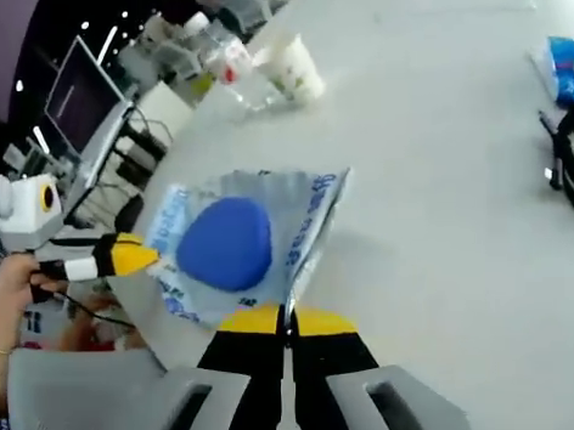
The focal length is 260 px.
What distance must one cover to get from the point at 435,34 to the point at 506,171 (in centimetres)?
22.9

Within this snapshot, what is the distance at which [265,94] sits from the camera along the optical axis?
1.171 ft

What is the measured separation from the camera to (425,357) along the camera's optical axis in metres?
0.119

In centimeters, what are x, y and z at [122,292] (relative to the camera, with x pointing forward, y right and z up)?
(35.8, -27.6, -13.6)

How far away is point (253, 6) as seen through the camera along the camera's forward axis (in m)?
1.852

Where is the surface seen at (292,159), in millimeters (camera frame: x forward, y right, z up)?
(268, 6, 58)

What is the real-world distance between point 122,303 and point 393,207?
41.3cm

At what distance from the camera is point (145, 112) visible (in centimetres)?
154.0

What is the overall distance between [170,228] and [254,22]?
8.626ft

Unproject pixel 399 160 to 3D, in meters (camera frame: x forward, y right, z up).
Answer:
(0.192, 0.091, 0.043)

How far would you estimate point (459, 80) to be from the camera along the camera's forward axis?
18.7cm

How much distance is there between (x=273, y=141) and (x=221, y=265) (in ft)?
0.590

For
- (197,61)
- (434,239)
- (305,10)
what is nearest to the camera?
(434,239)

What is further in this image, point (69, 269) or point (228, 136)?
point (228, 136)

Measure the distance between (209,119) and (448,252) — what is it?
472 millimetres

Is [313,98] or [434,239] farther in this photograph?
[313,98]

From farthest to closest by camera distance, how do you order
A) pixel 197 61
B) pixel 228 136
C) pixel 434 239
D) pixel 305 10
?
pixel 197 61 > pixel 305 10 > pixel 228 136 > pixel 434 239

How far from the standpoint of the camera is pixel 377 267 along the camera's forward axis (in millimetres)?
165

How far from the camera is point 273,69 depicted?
0.258 meters

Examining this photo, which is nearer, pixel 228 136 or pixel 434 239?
pixel 434 239

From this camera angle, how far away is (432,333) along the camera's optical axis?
0.124 metres

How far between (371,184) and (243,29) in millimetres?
2734

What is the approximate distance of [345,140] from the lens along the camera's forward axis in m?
0.236
